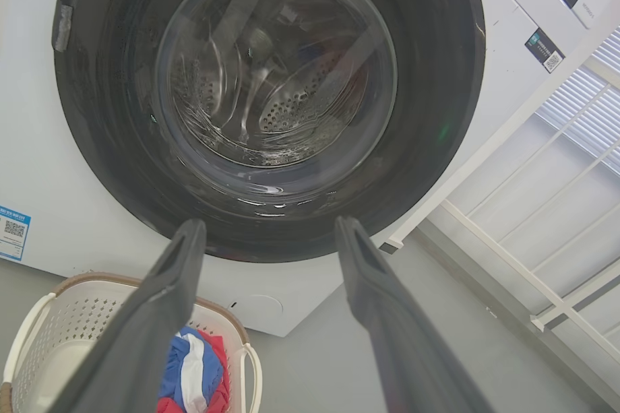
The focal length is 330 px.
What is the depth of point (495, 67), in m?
0.422
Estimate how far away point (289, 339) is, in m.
0.794
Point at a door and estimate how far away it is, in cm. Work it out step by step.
Location: (105, 127)
Endpoints: (66, 117), (470, 117)
Apparent size = 470 - 66 = 404 px
True size ≈ 48.8 cm
Distance = focal length * true size / apparent size = 330 * 48.8 / 404 = 39.9 cm
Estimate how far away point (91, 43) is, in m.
0.341
